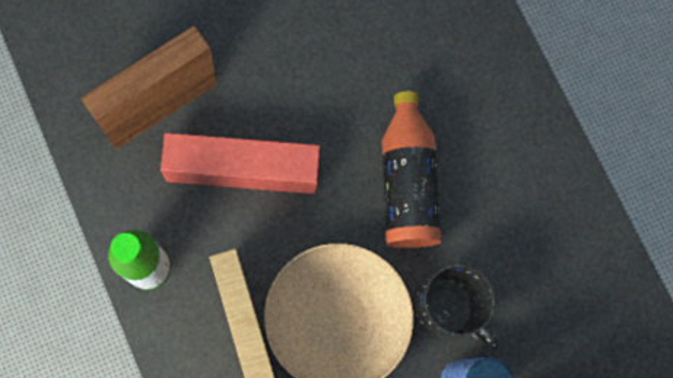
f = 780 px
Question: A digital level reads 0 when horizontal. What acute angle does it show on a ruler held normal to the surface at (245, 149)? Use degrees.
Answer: 90°

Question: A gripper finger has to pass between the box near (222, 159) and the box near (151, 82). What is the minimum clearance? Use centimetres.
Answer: 3.6 cm

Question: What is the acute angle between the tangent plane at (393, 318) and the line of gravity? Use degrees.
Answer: 45°

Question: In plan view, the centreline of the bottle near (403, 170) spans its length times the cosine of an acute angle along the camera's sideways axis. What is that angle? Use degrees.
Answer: 88°

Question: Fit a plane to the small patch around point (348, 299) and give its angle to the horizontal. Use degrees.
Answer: 2°

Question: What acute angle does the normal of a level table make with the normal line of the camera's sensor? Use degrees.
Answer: 14°

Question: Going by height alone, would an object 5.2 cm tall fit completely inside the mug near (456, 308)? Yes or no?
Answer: Yes

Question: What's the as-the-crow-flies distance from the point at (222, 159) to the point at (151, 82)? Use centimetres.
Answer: 12.6 cm

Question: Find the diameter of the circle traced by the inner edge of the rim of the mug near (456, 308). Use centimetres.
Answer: 7.8 cm

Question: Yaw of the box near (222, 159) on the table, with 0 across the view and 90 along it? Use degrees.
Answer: 4°

